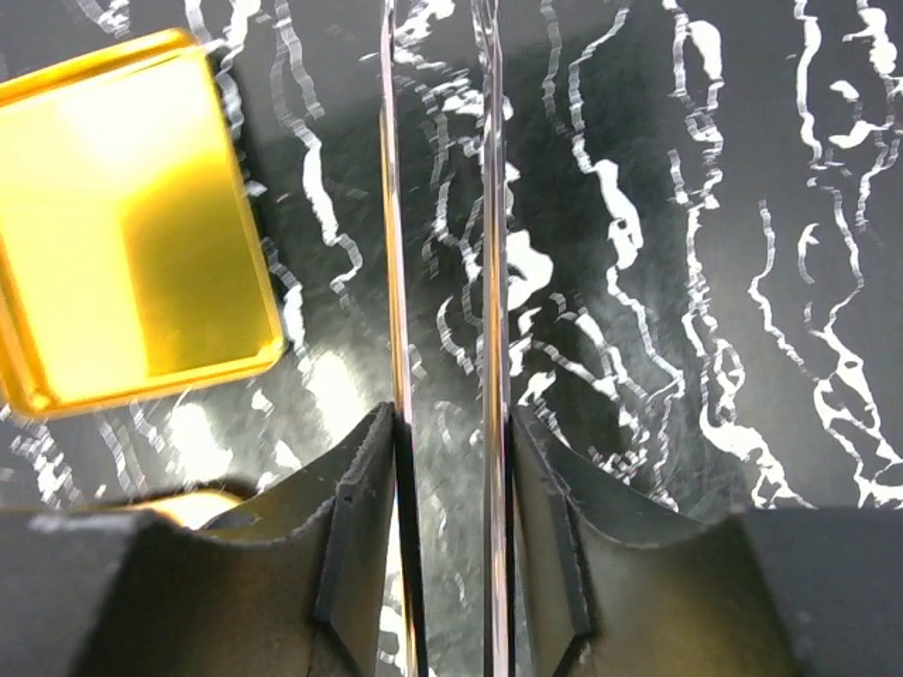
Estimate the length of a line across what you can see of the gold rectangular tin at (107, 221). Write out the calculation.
Real span ≈ 18.0 cm
Edges: (66, 62), (152, 396)
Span in the image = √((152 − 66)² + (396 − 62)²) = 345 px
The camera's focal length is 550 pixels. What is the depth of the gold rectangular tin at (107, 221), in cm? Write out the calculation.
Depth = focal length × real span ÷ span in the image = 550 × 18.0 ÷ 345 = 28.7 cm
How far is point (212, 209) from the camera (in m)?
0.29
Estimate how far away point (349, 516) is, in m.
0.08
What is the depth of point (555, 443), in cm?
11.1
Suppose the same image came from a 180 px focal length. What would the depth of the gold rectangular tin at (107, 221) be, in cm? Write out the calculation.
Depth = focal length × real span ÷ span in the image = 180 × 18.0 ÷ 345 = 9.4 cm
